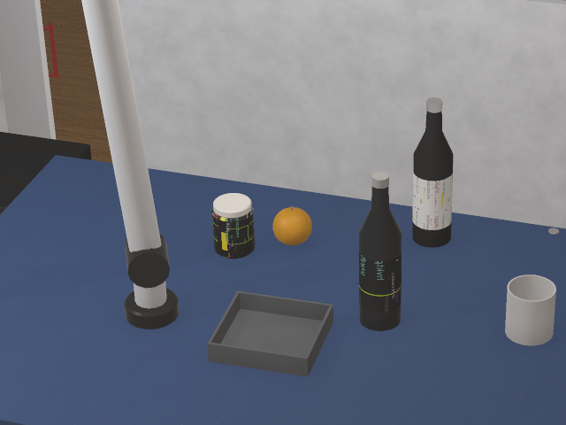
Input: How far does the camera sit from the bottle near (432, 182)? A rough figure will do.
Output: 3.1 meters.
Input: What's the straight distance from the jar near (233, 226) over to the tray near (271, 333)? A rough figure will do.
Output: 0.3 meters.
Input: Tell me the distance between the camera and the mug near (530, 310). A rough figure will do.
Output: 2.8 meters.
